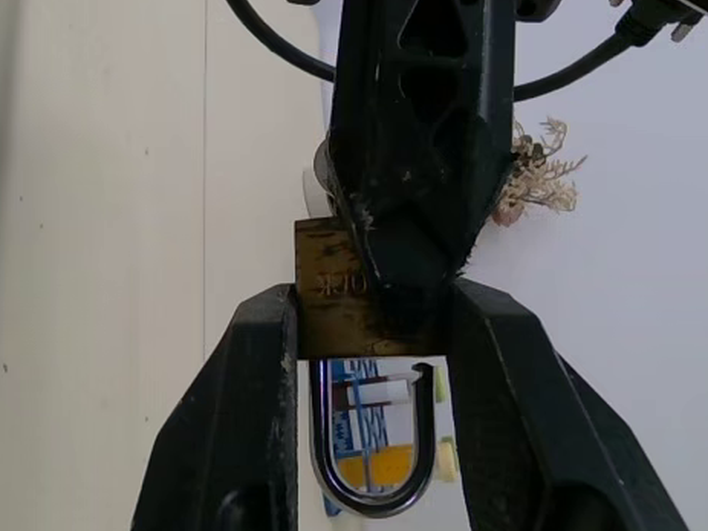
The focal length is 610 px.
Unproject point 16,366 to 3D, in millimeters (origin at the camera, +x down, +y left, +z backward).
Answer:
(31, 103, -177)

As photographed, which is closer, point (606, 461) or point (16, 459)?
point (606, 461)

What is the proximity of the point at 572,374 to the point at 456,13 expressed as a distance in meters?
0.052

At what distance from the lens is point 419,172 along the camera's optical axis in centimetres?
8.6

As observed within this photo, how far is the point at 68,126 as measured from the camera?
0.719ft

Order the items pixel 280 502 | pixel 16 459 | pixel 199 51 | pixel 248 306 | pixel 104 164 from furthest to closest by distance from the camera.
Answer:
1. pixel 199 51
2. pixel 104 164
3. pixel 16 459
4. pixel 248 306
5. pixel 280 502

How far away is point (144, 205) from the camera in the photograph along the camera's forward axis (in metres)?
0.272

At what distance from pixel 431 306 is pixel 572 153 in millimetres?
668

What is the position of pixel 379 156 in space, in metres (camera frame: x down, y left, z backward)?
(-0.016, -0.004, -0.086)

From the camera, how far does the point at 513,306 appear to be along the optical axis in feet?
0.269

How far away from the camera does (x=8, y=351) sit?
0.174m

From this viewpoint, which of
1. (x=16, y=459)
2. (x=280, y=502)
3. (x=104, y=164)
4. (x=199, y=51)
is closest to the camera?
(x=280, y=502)

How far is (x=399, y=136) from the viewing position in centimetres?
8.6

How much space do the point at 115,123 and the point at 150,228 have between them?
0.050 m

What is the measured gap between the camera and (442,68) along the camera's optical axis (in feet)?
0.283

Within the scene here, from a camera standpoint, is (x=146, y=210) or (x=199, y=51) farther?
(x=199, y=51)

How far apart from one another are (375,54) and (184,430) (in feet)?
0.188

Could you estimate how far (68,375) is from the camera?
20.0cm

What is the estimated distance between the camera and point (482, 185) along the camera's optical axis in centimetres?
8.7

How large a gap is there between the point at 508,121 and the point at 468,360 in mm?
35

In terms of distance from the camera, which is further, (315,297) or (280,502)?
(315,297)

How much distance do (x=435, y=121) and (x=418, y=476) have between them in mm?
62

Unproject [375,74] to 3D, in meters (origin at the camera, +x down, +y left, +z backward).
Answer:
(-0.027, -0.003, -0.086)
